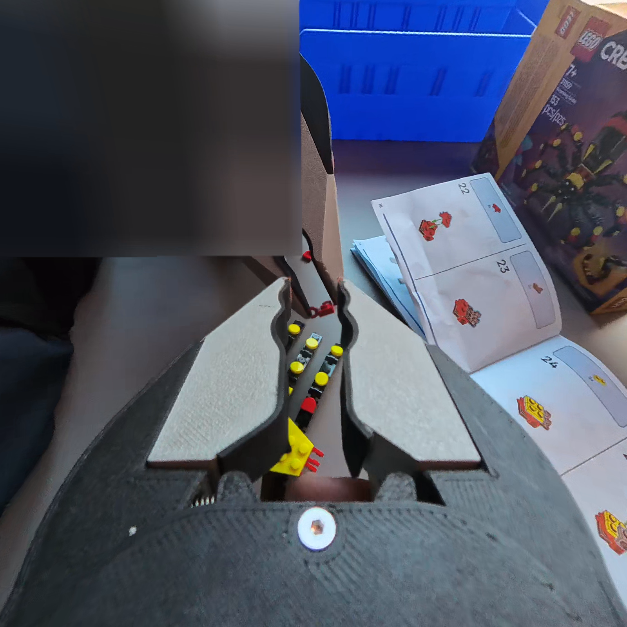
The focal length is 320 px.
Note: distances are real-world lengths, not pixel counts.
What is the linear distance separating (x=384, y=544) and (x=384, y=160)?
37.0cm

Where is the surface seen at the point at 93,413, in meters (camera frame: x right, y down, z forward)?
(-0.133, 0.060, 0.192)

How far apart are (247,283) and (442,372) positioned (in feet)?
0.624

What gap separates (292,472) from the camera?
158 millimetres

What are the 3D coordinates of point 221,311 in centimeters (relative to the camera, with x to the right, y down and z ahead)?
(-6.8, -0.1, 23.4)

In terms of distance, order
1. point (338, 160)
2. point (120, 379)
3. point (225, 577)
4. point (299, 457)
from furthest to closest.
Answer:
point (338, 160)
point (120, 379)
point (299, 457)
point (225, 577)

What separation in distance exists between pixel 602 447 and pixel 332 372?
0.161 metres

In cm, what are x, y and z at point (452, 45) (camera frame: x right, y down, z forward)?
(12.6, -24.2, 28.3)

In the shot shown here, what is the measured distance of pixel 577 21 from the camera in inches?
8.44

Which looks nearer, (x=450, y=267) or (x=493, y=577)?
(x=493, y=577)

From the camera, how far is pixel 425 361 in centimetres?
8.8

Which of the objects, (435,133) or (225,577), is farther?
(435,133)

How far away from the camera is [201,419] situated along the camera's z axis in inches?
2.82

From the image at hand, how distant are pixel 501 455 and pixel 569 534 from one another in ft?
0.049

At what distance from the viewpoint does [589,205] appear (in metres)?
0.224

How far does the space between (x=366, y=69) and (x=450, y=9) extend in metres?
0.241

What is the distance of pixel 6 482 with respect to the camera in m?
0.162

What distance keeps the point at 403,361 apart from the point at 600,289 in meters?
0.231

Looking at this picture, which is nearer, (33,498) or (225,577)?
(225,577)

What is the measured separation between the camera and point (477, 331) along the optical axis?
21.2cm

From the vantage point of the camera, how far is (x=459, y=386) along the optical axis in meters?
0.080

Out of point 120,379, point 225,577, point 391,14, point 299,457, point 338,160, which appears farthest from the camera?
point 391,14

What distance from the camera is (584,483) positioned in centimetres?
17.2
